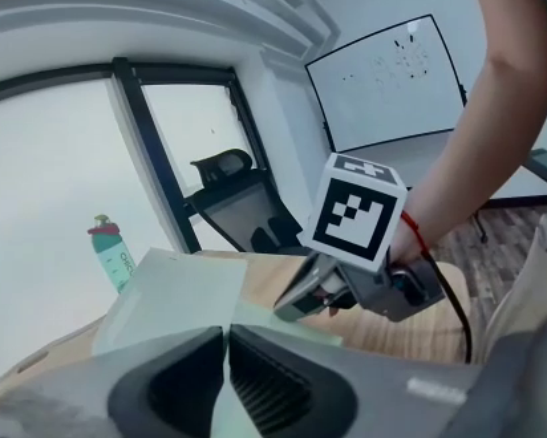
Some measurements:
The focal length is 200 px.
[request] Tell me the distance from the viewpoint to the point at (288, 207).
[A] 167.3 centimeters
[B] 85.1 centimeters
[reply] A
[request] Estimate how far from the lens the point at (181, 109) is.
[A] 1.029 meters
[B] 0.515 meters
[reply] A
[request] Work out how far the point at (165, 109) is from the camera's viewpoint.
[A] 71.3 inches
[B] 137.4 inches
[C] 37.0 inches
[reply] C
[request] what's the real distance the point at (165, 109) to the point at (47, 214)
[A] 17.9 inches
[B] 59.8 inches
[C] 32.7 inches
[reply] C
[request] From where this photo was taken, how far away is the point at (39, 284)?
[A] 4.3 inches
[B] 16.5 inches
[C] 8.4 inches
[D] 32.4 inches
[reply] B
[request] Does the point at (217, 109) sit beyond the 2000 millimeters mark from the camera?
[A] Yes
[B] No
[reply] B
